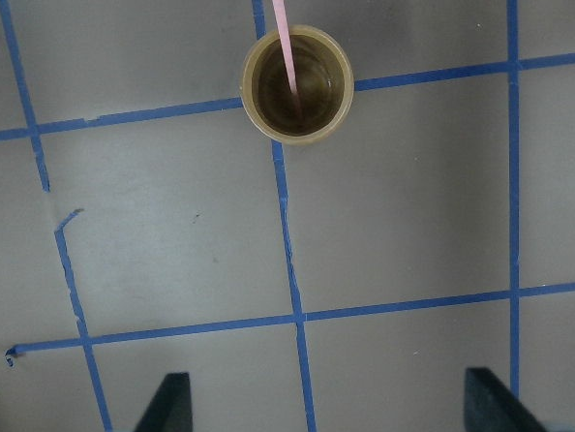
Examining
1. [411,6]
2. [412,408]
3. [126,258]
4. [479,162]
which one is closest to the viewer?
[411,6]

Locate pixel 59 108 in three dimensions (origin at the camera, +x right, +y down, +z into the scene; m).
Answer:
(-0.230, -0.108, 0.456)

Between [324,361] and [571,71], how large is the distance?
397 mm

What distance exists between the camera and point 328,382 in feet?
1.722

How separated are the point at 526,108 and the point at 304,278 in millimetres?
284

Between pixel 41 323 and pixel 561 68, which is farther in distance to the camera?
pixel 41 323

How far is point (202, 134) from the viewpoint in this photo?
459 mm

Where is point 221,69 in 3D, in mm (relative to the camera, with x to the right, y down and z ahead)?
(-65, -144, 443)

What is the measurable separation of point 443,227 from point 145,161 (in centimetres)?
32.0

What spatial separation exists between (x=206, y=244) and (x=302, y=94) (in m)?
0.187

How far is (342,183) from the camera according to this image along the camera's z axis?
0.468m

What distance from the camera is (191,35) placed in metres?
0.436

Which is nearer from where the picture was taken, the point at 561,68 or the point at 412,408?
the point at 561,68

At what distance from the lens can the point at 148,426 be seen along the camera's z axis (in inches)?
4.42

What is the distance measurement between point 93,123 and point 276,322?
0.286 metres

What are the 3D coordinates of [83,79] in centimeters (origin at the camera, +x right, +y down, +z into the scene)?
(-20.2, -13.5, 44.9)

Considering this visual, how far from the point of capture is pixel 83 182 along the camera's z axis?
0.474 meters

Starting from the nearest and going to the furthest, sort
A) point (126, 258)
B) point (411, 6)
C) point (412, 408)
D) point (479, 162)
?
point (411, 6) → point (479, 162) → point (126, 258) → point (412, 408)

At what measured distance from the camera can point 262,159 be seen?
46.4cm

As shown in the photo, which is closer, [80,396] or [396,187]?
[396,187]

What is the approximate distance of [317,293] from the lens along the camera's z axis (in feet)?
1.634

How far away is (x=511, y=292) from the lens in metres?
0.492

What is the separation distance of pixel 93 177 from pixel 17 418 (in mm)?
323
